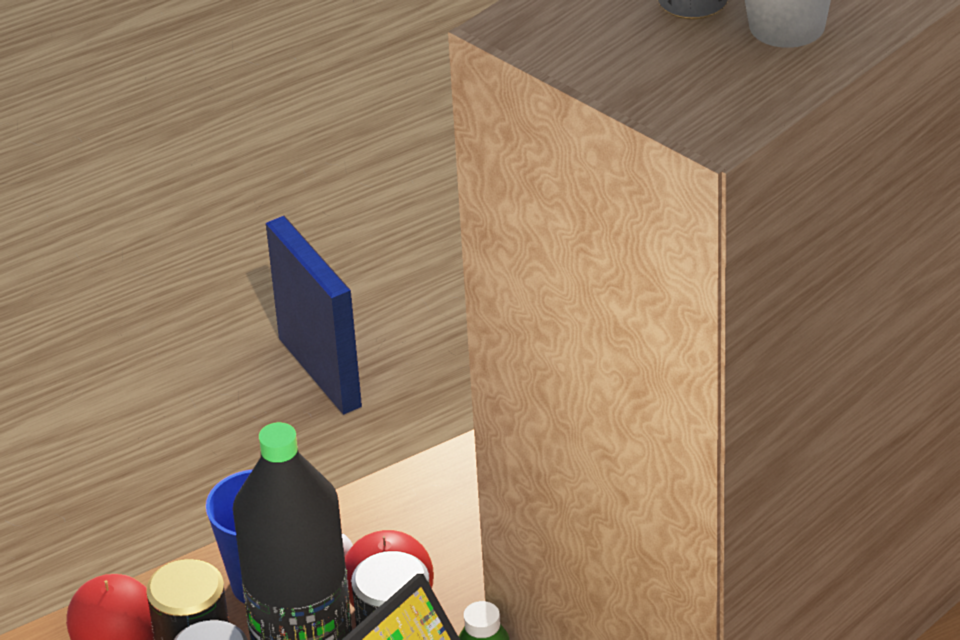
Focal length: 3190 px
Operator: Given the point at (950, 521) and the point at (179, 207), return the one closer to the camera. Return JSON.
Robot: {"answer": "point at (950, 521)"}
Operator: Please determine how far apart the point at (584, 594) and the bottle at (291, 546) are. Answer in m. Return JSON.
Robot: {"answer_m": 0.25}
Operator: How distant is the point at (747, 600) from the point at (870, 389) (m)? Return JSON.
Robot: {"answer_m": 0.19}
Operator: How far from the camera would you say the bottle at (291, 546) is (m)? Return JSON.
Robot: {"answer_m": 2.60}
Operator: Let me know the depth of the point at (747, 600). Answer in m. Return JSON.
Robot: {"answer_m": 2.53}
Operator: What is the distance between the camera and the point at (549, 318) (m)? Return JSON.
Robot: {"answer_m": 2.46}
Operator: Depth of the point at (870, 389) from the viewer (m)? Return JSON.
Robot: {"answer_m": 2.53}
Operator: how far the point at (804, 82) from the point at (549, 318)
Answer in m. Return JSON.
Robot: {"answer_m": 0.30}
